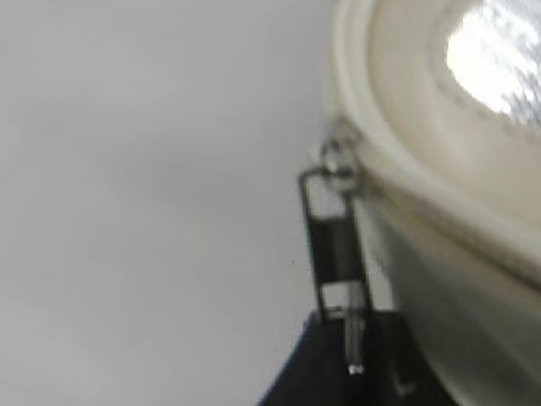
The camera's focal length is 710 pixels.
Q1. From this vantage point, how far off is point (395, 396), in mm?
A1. I'd say 89 mm.

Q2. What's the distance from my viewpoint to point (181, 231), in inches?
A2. Around 10.3 in.

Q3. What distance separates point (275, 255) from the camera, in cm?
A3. 24.6 cm, roughly.

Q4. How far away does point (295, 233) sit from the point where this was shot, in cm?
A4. Its depth is about 24.8 cm.

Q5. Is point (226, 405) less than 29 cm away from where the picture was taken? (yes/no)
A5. yes

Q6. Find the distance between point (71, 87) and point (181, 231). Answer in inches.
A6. Best guess: 3.7 in.

